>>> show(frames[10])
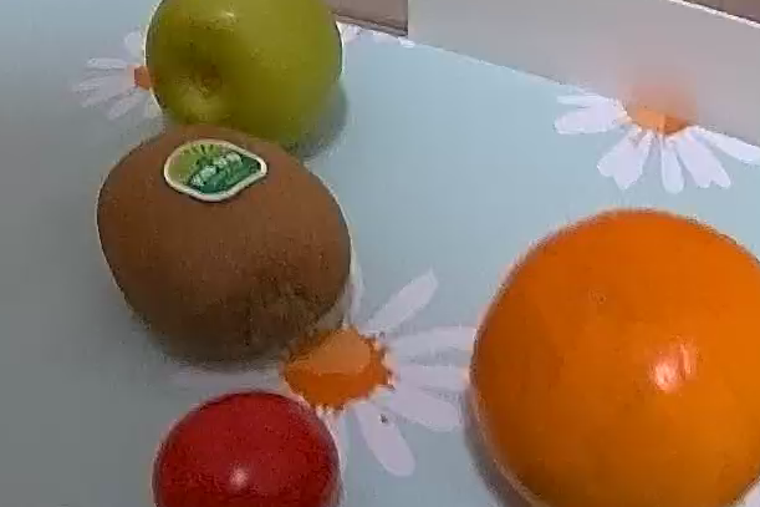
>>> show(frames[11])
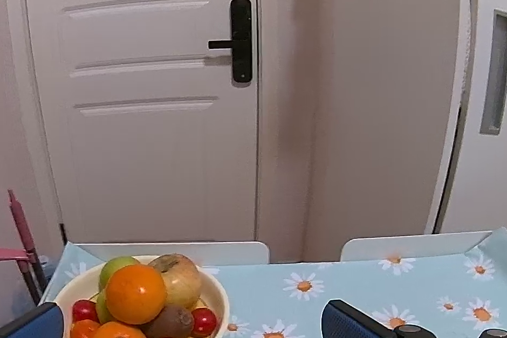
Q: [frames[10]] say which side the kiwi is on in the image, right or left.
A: left
